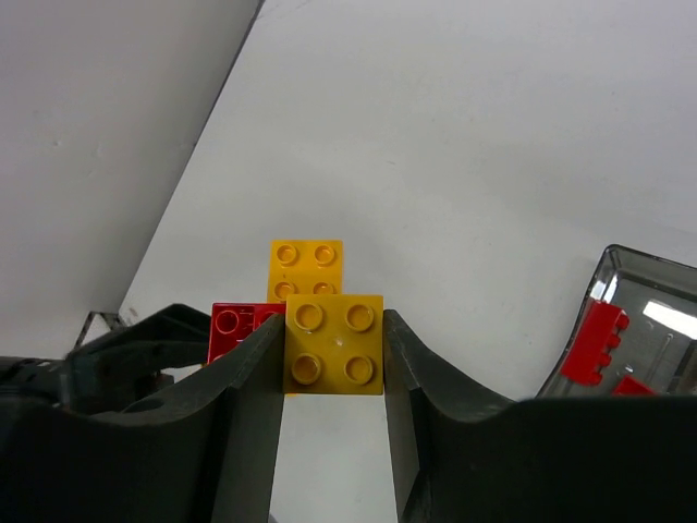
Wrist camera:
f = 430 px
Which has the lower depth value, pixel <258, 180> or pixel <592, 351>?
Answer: Pixel <592, 351>.
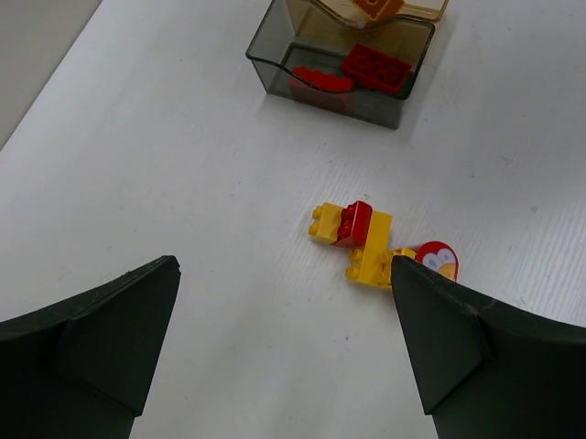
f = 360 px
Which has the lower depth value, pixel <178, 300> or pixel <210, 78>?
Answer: Pixel <178, 300>.
